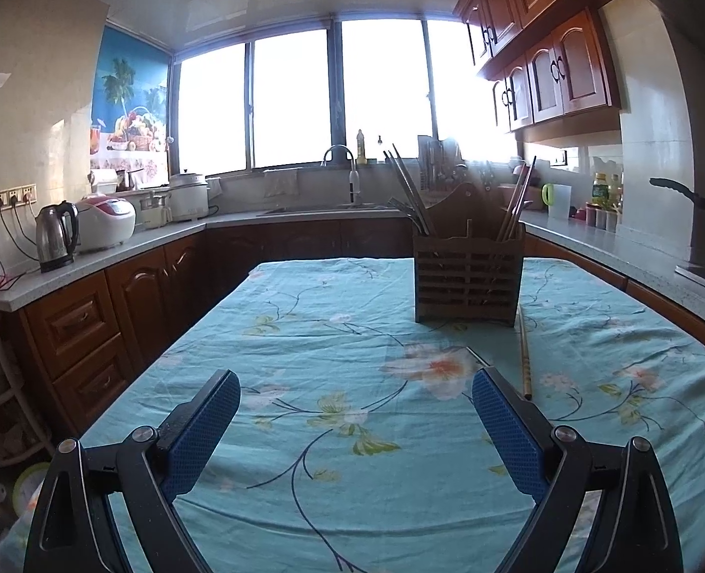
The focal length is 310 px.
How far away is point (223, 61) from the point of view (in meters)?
1.77

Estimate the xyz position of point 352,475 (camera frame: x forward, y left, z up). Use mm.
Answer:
(180, 0, -127)

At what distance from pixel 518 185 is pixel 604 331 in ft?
0.78

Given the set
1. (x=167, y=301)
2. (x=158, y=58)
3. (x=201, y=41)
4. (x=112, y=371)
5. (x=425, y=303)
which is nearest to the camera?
(x=425, y=303)

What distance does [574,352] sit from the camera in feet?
0.95

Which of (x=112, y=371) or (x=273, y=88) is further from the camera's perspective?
(x=273, y=88)

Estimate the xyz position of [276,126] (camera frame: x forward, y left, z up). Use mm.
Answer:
(1948, 545, 1141)

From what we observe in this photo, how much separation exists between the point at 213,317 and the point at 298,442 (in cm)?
29.0

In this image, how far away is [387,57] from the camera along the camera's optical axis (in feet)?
5.68

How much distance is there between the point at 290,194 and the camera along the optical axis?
6.158 feet

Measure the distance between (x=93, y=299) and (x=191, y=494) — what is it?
0.92 meters

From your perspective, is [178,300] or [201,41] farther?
[201,41]

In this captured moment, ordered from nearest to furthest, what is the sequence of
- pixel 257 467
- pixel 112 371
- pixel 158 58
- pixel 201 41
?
pixel 257 467 < pixel 112 371 < pixel 158 58 < pixel 201 41

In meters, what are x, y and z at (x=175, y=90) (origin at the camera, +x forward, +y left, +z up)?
(1.799, 1.423, 1.567)

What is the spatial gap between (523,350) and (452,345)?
0.09 meters

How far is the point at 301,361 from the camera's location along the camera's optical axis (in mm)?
323

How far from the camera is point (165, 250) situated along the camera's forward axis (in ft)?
3.69

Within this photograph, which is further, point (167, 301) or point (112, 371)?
point (167, 301)

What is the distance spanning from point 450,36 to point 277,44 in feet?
4.20

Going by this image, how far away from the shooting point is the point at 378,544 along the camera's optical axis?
0.13 meters

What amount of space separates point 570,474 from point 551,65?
1.52 m

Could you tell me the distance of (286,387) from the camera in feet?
0.92

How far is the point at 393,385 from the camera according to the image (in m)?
0.28
